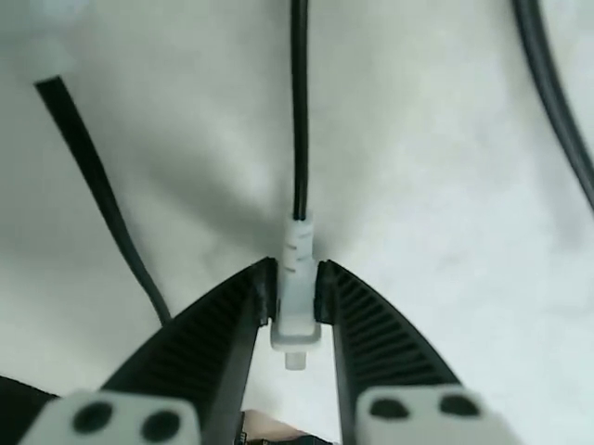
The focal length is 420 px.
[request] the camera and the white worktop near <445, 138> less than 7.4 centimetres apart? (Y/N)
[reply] N
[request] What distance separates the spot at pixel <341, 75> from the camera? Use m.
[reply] Close to 0.088 metres.
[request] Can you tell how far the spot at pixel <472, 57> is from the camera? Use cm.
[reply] Roughly 8.5 centimetres.
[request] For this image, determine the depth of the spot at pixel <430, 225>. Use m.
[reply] Close to 0.110 metres.
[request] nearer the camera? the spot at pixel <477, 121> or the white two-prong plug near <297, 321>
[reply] I'd say the spot at pixel <477, 121>.
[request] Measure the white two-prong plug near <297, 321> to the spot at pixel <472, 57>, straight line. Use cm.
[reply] Straight line: 8.2 centimetres.
